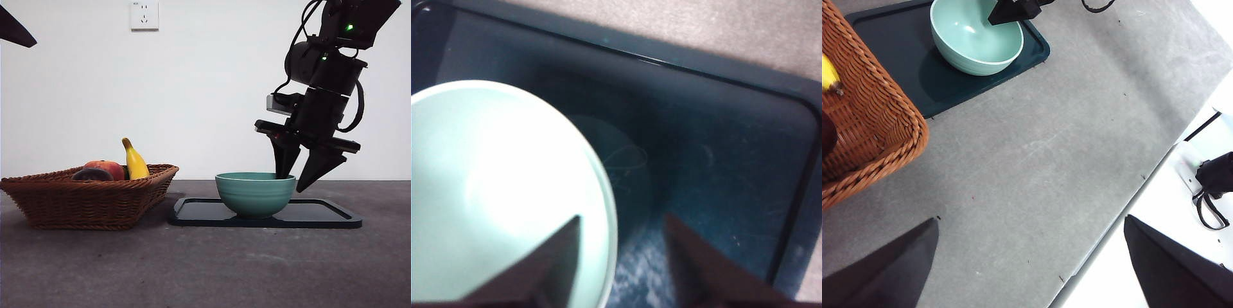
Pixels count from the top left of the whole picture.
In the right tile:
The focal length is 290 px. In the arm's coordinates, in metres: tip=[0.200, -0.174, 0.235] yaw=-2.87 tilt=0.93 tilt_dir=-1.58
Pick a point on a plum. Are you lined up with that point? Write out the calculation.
Plum: pixel (825, 133)
Going straight down, the gripper lands at: (958, 283)
Gap right in the image ≈ -0.137 m
Gap up in the image ≈ 0.106 m
Image right, in the arm's axes = (cos(yaw), sin(yaw)) = (cos(-2.87), sin(-2.87)) = (-0.963, -0.268)
Image up, in the arm's axes = (-sin(yaw), cos(yaw)) = (0.268, -0.963)
Move = gap right * image right + gap up * image up = -0.137 * (-0.963, -0.268) + 0.106 * (0.268, -0.963) = (0.160, -0.065) m
New position = tip + move = (0.200, -0.174) + (0.160, -0.065) = (0.360, -0.239) m
Distance to move = sqrt(0.160^2 + (-0.065)^2) = 0.173 m
Lined up (within 0.02 m)? 0.173 >= 0.02, so no
